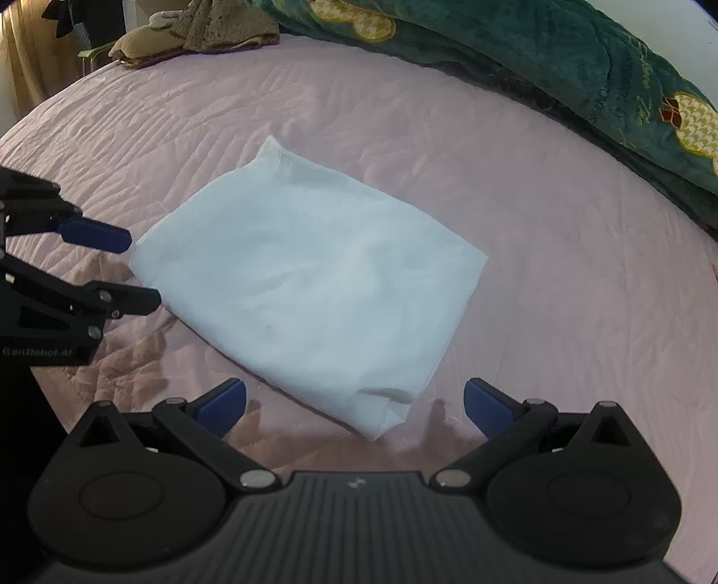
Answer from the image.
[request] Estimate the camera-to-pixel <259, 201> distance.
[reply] About 24.0 cm.
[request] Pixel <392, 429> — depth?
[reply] About 19.4 cm.
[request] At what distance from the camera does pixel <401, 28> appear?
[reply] About 50.6 cm.
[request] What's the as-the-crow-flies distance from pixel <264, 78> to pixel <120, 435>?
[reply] About 55.6 cm.
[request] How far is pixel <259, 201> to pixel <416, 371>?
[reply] About 16.8 cm.
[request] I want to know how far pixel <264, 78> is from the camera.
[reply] About 43.9 cm.
